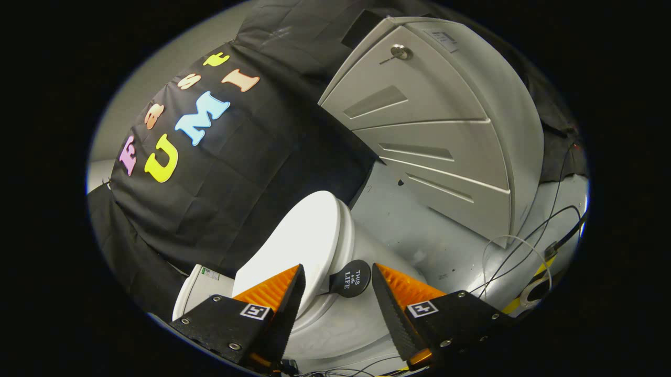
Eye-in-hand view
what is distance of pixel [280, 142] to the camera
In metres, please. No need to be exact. The depth of pixel [280, 142] is 0.95 meters.
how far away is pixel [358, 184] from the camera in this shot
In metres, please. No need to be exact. The picture puts pixel [358, 184] at a depth of 1.22 meters.
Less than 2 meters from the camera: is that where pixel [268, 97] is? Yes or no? yes
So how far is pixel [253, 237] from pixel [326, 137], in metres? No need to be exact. Pixel [326, 137] lies at a distance from pixel [253, 237] of about 0.88 meters.
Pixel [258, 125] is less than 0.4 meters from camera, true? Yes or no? no
